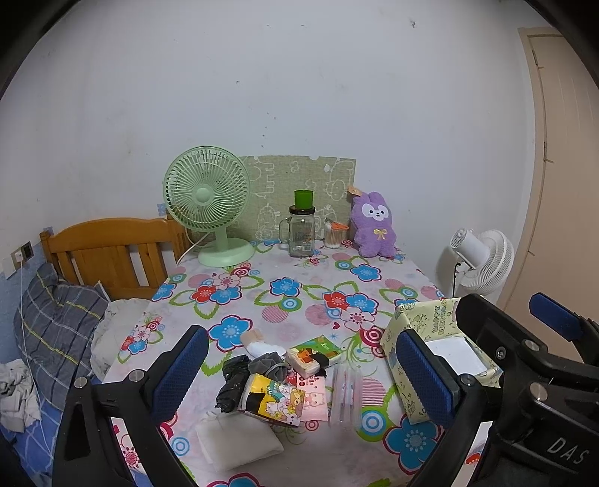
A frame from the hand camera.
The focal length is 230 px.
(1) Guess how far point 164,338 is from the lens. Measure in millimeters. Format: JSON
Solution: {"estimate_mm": 359}
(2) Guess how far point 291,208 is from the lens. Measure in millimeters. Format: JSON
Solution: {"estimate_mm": 622}
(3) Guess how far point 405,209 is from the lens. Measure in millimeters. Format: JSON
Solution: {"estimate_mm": 784}
